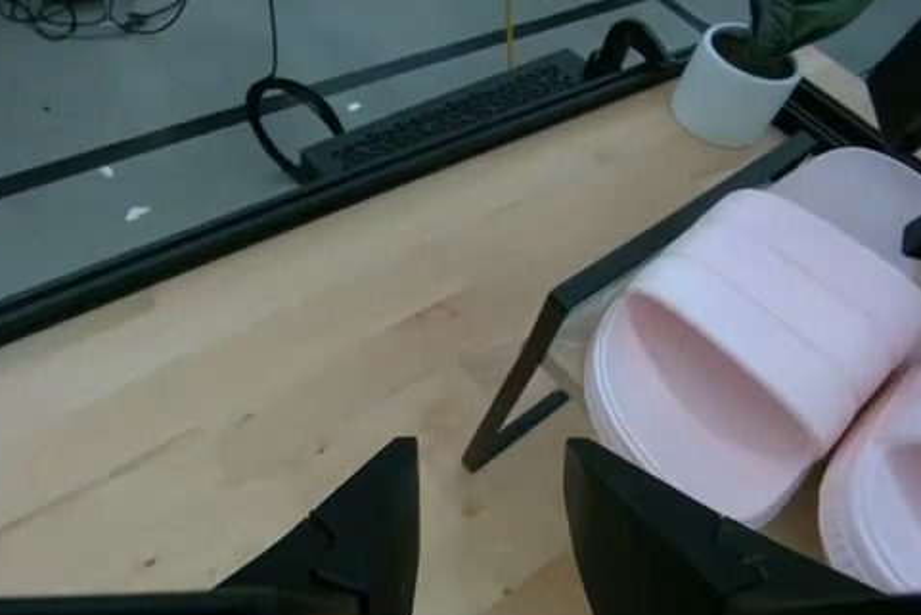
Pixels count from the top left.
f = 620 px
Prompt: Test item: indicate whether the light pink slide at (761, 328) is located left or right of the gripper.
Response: right

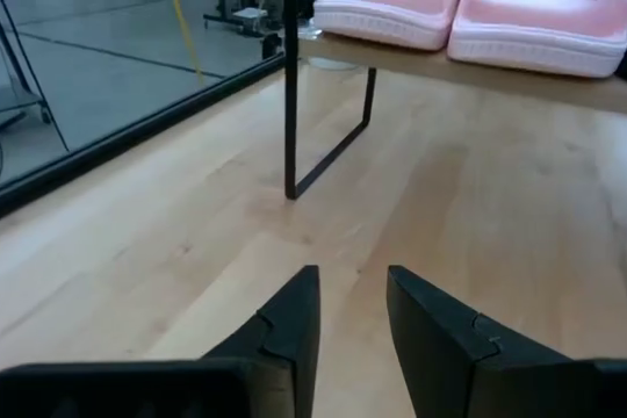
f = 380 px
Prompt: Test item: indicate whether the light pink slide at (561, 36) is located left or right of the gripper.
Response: right

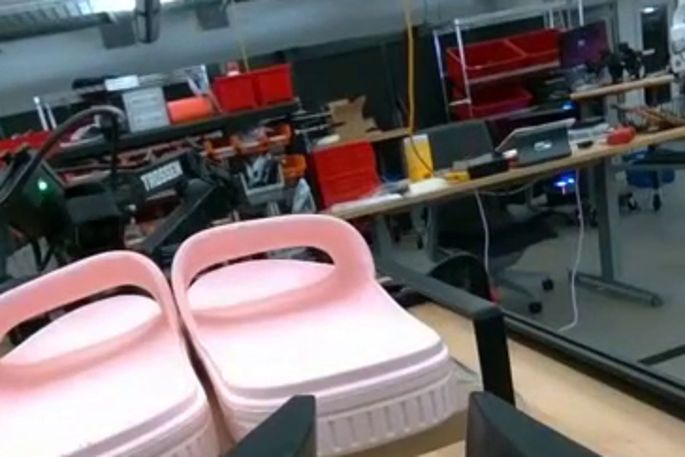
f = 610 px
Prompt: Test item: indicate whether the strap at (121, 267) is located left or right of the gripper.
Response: left

